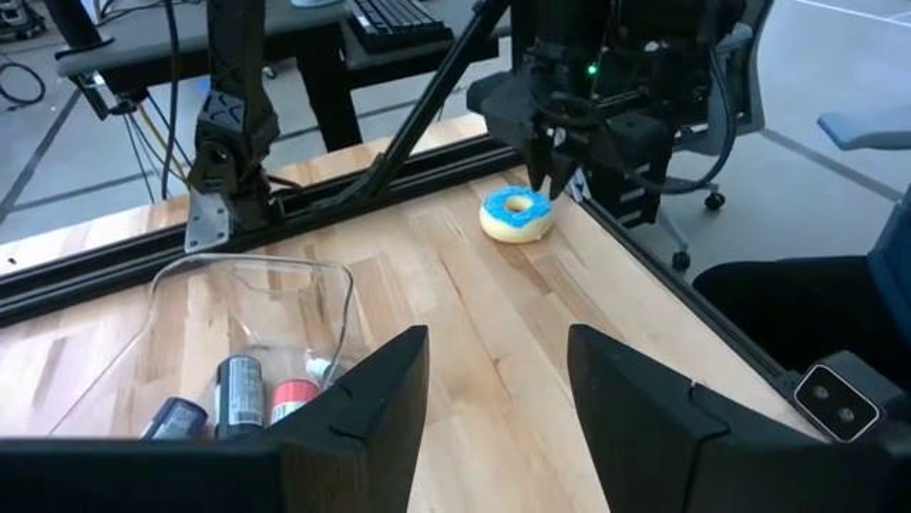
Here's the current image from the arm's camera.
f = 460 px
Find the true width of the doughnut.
Around 7.7 centimetres, I'd say.

